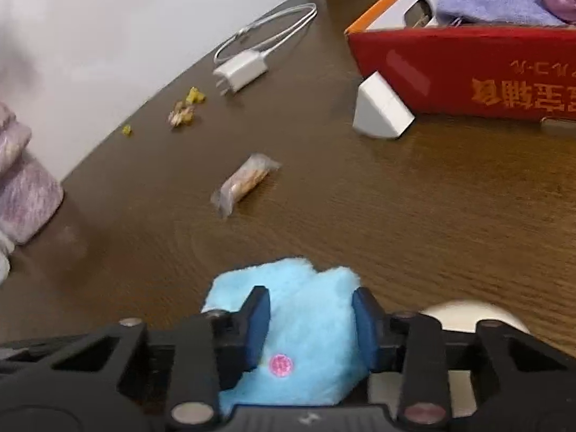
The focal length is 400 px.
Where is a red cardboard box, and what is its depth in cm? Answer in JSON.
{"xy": [549, 85], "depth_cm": 20.1}
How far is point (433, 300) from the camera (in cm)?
17.6
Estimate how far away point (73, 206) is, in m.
0.439
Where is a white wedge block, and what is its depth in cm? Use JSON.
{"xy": [378, 113], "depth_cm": 26.4}
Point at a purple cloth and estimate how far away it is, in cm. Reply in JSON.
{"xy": [491, 3], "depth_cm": 31.6}
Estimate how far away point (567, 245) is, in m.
0.164
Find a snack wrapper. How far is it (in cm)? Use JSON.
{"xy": [246, 182], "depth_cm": 28.6}
